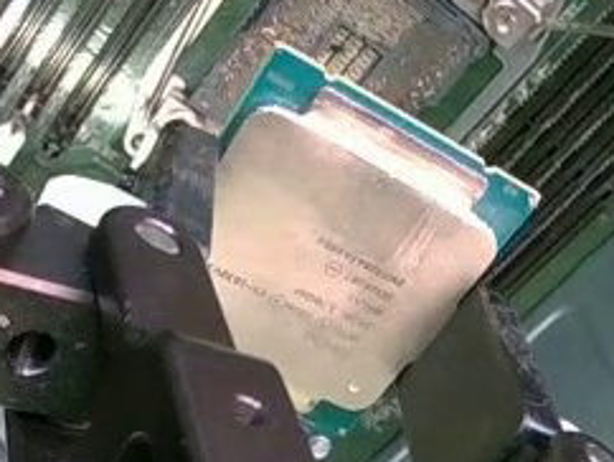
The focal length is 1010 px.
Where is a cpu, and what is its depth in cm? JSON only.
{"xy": [343, 242], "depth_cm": 14.6}
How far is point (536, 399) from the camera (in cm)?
13.2
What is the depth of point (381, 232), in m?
0.14
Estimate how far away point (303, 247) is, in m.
0.15
